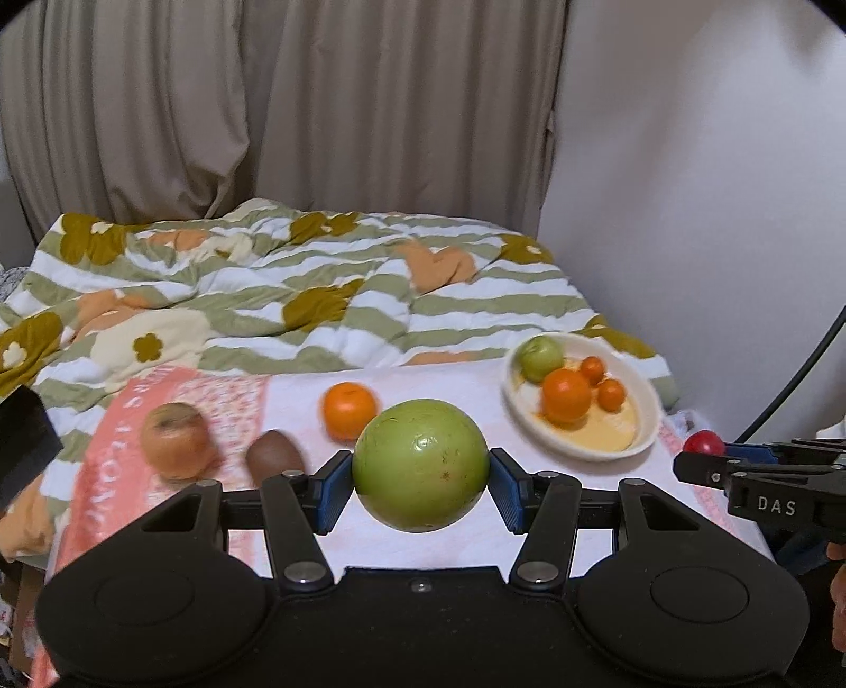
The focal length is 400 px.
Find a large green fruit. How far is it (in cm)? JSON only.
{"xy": [421, 457], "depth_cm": 12.3}
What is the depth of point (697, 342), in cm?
79.3
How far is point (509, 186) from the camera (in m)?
1.455
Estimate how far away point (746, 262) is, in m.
0.615
